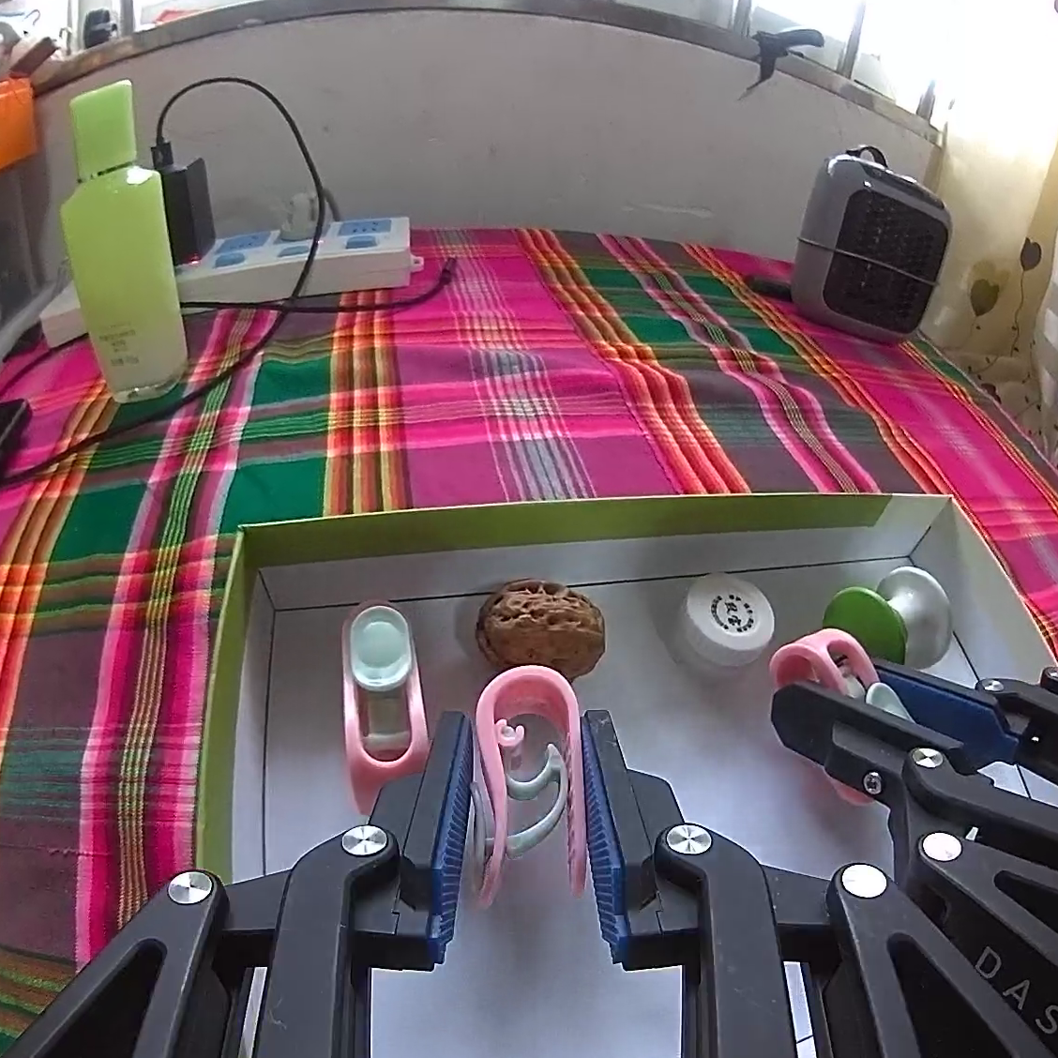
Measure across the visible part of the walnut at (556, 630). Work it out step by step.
Real size ≈ 3.2 cm
Endpoints: (477, 618), (606, 639)
Size in pixels = √((606 − 477)² + (639 − 618)²) = 131 px
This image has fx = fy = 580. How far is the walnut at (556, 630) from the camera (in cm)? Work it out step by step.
Distance from the camera = focal length × real size ÷ size in pixels = 580 × 3.2 ÷ 131 = 14.2 cm
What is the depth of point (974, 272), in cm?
44.3
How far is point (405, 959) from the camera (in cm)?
6.6
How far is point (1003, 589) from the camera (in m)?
0.15
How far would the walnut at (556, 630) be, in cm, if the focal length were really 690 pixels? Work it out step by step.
Distance from the camera = focal length × real size ÷ size in pixels = 690 × 3.2 ÷ 131 = 16.9 cm
